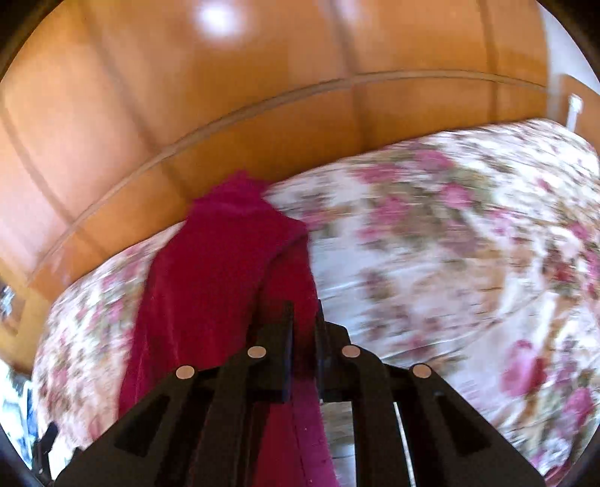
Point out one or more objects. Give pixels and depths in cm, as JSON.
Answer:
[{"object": "bedspread", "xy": [468, 243], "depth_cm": 22.1}]

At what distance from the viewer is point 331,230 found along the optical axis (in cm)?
28.8

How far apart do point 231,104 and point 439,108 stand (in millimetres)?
421

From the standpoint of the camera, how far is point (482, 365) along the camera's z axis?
5.45 inches

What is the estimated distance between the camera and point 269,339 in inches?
3.43

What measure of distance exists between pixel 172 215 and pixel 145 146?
0.179m

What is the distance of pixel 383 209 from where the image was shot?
0.937 feet

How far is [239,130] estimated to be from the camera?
36.8 cm

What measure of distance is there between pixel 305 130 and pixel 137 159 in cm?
34.3

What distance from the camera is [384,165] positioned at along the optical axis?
33.5 centimetres

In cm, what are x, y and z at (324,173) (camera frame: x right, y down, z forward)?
(4.2, -12.8, 36.2)

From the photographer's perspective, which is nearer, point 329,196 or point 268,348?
point 268,348

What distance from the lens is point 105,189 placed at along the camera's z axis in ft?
1.254

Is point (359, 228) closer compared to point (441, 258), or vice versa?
point (441, 258)

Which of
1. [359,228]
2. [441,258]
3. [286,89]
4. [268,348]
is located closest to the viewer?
[268,348]

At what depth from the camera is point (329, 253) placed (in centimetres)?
26.8

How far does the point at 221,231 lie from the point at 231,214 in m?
0.033

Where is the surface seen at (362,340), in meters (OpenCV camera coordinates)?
(0.059, 0.082, 0.197)
